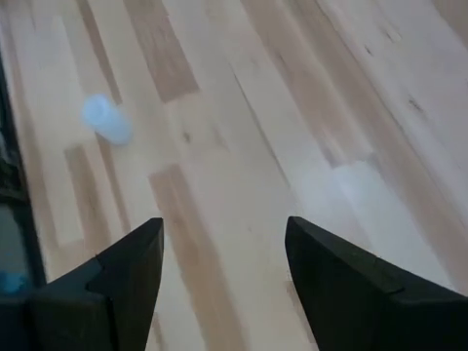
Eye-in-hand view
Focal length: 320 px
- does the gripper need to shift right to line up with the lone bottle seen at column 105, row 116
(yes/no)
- no
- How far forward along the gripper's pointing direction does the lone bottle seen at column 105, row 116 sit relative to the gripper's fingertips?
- 217 millimeters
